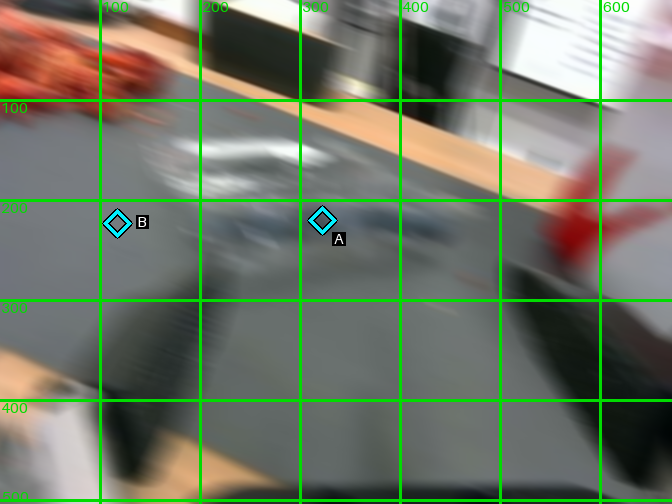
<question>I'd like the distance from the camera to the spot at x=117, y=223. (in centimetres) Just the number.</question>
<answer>22.5</answer>
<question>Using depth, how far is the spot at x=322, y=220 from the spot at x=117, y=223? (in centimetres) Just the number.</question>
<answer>13.9</answer>
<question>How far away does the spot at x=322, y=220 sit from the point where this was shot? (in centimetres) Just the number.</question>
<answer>25.5</answer>
